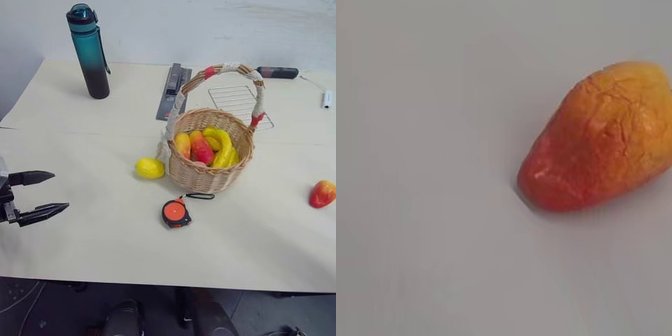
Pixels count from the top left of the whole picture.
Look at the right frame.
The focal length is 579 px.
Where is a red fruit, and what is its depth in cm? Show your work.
Location: (607, 135)
Opposite edges: (567, 95), (632, 190)
Size in the image = √((632 - 567)² + (190 - 95)²) = 115 px
Actual size ≈ 4.4 cm
Distance = focal length · actual size / size in the image = 579 · 4.4 / 115 = 22.2 cm
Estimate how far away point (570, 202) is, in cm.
23.0
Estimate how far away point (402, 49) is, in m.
0.288
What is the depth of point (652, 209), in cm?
24.1
